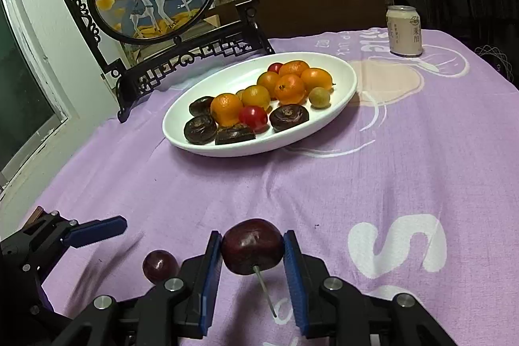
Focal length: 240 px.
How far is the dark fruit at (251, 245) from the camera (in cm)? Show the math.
True size ≈ 2.3 cm
Opposite edges: (244, 221), (258, 268)
Apparent size = √((258 − 244)² + (268 − 221)²) = 49 px
Distance = focal length × true size ÷ apparent size = 240 × 2.3 ÷ 49 = 11.3 cm
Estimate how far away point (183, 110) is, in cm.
34.3
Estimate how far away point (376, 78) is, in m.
0.293
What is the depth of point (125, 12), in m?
0.398
